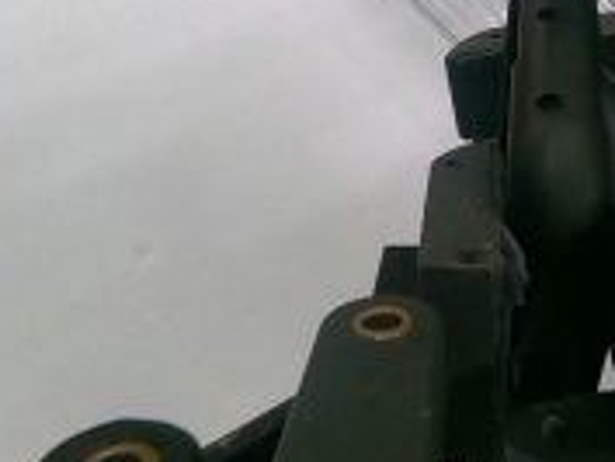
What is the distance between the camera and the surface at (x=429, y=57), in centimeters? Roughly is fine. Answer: 33
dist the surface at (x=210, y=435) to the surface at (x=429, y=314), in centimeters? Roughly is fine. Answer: 18
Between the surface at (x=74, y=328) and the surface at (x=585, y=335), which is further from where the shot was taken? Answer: surface at (x=74, y=328)
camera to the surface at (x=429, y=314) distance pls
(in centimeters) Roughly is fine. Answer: 7
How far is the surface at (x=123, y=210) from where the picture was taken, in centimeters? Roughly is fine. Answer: 27
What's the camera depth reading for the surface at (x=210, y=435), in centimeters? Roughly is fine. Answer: 24
